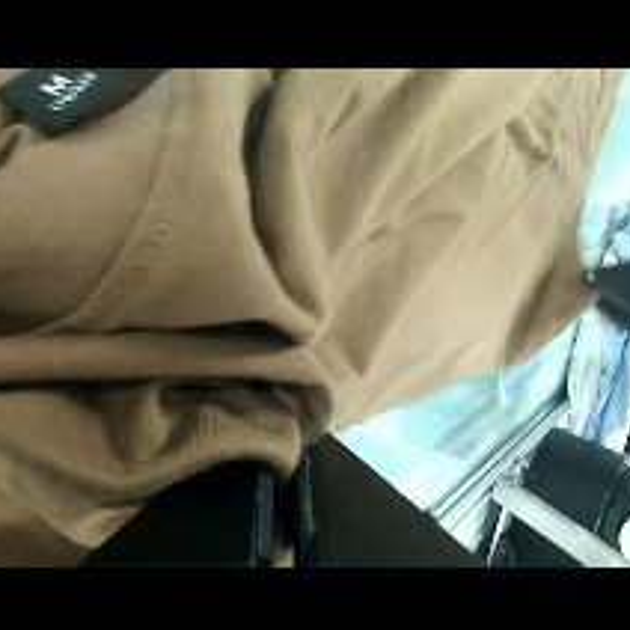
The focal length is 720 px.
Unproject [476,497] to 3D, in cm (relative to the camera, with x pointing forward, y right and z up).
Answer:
(56.0, 12.7, -14.3)

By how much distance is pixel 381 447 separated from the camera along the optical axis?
40.2cm

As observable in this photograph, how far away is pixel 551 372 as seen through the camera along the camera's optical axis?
2.239 feet

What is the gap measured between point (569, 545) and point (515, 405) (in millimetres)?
119

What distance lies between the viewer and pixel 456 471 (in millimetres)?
524

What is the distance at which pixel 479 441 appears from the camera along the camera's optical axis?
55.4cm

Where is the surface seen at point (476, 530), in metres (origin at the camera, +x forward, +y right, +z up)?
(0.598, 0.135, -0.180)

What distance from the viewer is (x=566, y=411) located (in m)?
0.741

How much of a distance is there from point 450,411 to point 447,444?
2.8 centimetres

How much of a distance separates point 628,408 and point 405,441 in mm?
474

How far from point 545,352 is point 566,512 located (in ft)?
0.463

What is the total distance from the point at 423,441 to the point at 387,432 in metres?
0.059

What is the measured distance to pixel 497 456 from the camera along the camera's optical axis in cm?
59.3

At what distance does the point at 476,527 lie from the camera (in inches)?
23.24

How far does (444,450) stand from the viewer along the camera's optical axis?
1.614 feet

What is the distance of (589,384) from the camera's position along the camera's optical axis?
767mm

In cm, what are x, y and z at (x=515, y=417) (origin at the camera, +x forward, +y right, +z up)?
(62.2, 17.3, -8.9)

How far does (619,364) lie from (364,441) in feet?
1.715
